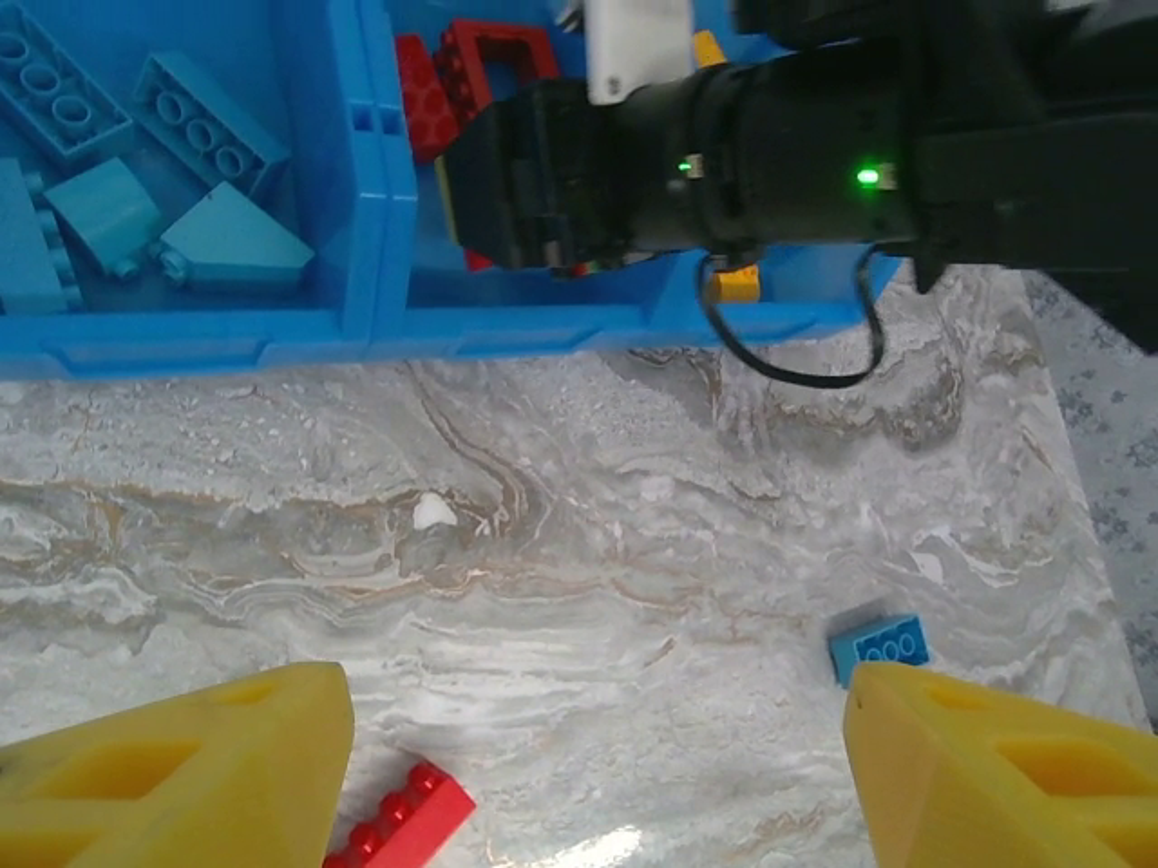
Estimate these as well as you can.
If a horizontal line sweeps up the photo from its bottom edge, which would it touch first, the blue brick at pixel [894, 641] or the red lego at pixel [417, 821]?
the red lego
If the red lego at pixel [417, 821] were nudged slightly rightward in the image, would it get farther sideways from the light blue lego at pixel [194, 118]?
yes
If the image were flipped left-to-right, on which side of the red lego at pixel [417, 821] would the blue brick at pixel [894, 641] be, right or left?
left
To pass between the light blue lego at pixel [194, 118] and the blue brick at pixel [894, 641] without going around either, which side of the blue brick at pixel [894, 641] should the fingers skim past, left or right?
left
